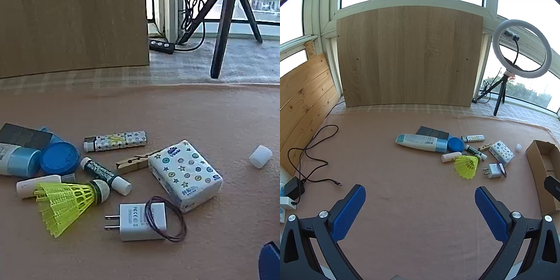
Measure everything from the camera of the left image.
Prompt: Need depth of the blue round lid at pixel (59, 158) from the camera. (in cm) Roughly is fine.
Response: Looks like 37cm.

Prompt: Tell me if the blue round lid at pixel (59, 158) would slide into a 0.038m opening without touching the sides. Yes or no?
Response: no

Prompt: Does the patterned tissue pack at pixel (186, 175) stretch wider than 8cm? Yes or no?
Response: no

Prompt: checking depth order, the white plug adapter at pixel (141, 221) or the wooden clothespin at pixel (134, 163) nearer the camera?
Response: The white plug adapter, by the look of it.

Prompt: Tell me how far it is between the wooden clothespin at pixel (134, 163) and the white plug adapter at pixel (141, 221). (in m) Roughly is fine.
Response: Around 0.09m, point to point.

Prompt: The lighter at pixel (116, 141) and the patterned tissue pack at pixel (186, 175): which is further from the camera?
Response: Farther: the lighter

